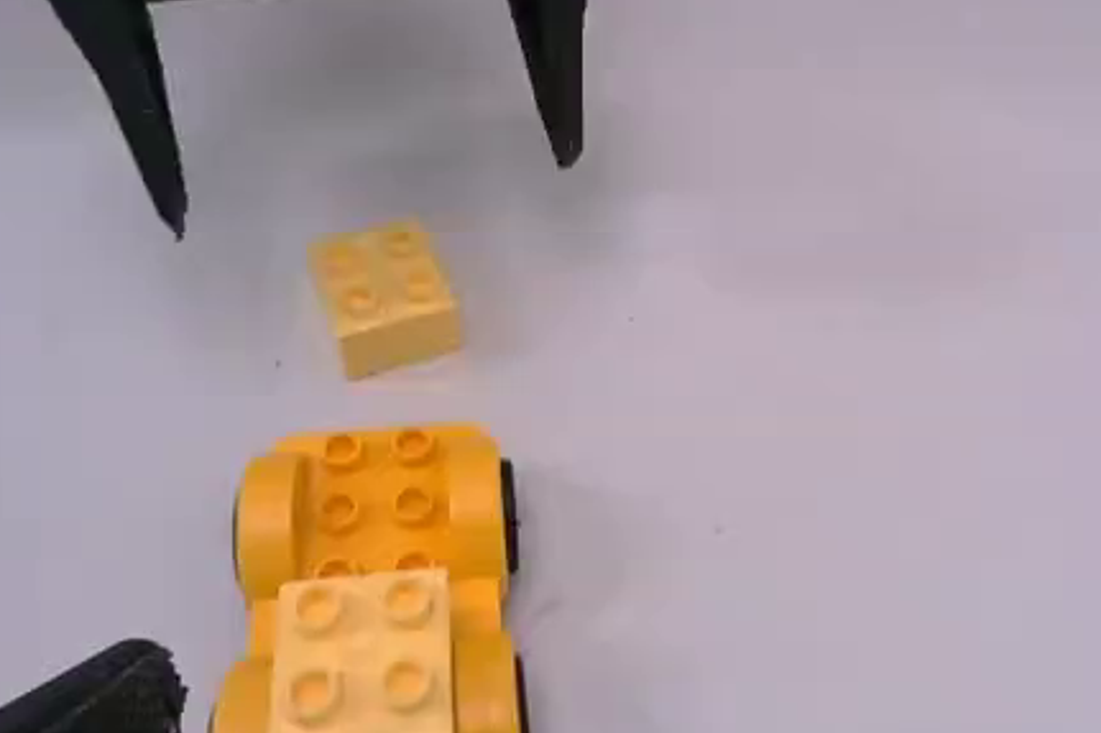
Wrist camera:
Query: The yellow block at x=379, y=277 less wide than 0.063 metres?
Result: yes
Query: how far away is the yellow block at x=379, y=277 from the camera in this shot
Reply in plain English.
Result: I'd say 0.269 metres.
